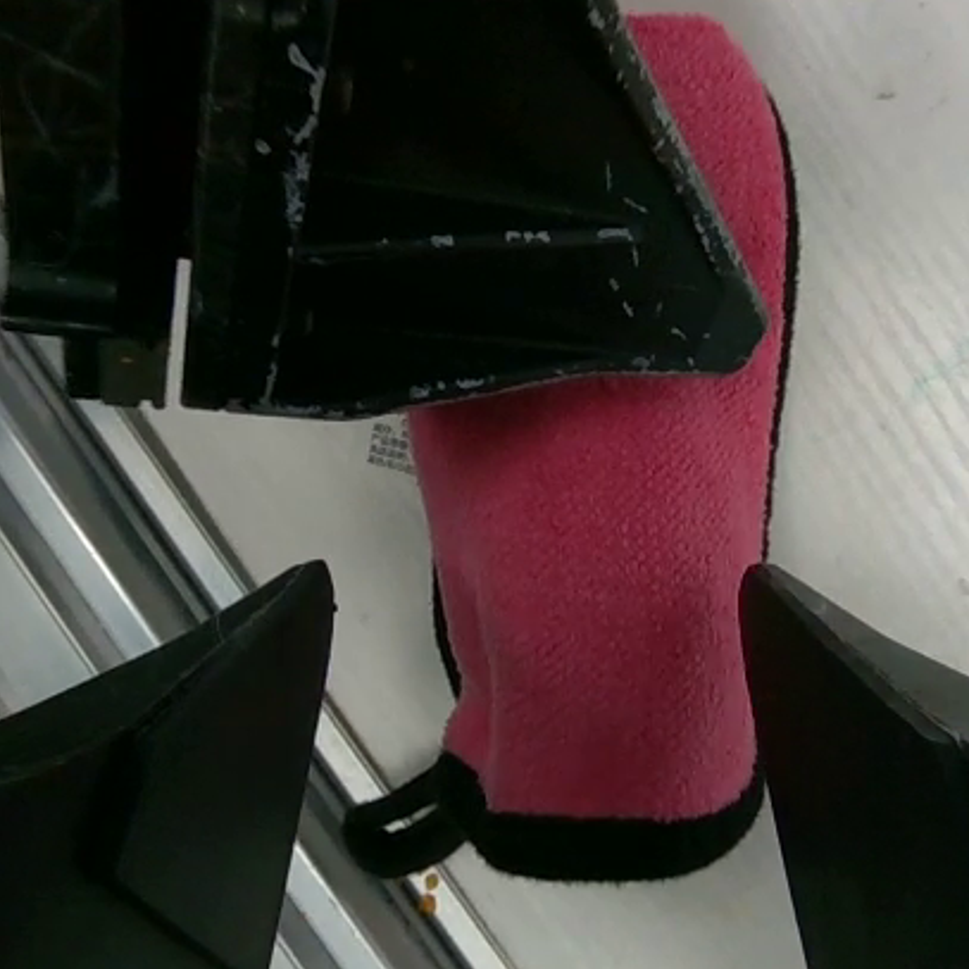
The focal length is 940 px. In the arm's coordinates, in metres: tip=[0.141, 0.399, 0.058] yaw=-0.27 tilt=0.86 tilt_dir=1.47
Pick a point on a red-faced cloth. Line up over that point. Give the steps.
Red-faced cloth: at (601, 508)
Where the gripper would land: (540, 582)
Offset right in the image ≈ 0.010 m
Offset up in the image ≈ 0.012 m
Image right, in the arm's axes = (cos(yaw), sin(yaw)) = (cos(-0.27), sin(-0.27)) = (0.964, -0.267)
Image up, in the arm's axes = (-sin(yaw), cos(yaw)) = (0.267, 0.964)
Move = offset right × image right + offset up × image up = 0.010 × (0.964, -0.267) + 0.012 × (0.267, 0.964) = (0.013, 0.009) m
Goal = tip + move = (0.141, 0.399) + (0.013, 0.009) = (0.154, 0.408) m
Distance to move = √(0.013² + 0.009²) = 0.016 m
Lined up before the move (within 0.02 m)? 0.016 < 0.02, so yes
